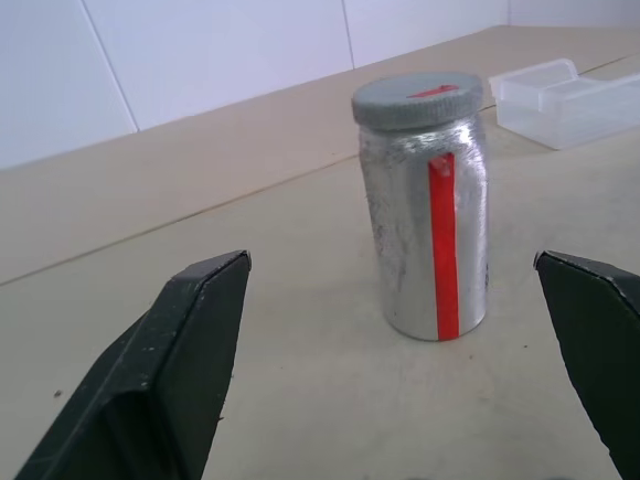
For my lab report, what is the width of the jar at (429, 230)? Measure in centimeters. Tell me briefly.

The jar at (429, 230) measures 4.6 centimeters across.

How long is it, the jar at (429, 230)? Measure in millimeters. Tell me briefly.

In the real world, the longest dimension of the jar at (429, 230) is about 111 millimeters.

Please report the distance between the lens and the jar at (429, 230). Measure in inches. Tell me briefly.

The depth of the jar at (429, 230) is 6.5 inches.

